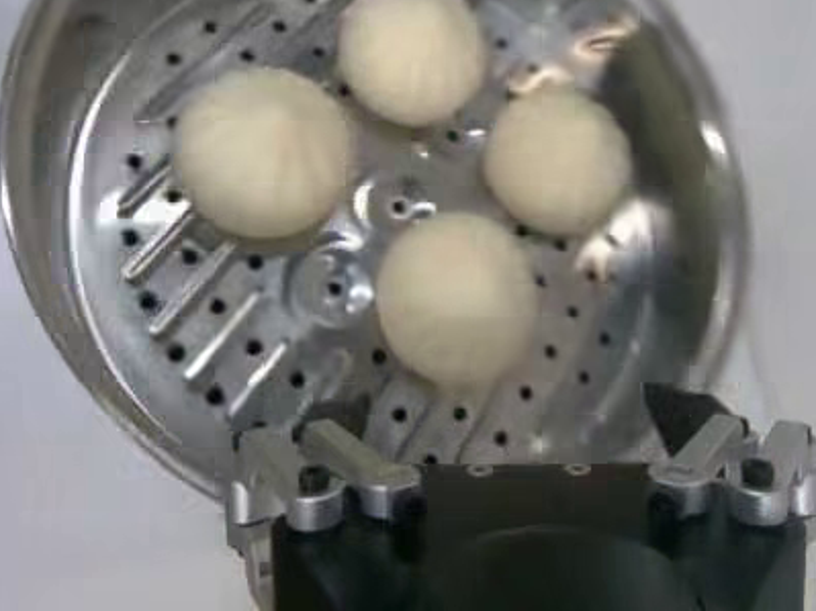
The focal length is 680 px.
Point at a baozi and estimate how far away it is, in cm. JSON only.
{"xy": [459, 297], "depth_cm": 26.7}
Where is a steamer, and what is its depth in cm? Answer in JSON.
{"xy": [234, 319], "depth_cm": 28.4}
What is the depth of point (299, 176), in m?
0.276
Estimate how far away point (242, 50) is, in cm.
32.7
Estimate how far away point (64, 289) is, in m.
0.245
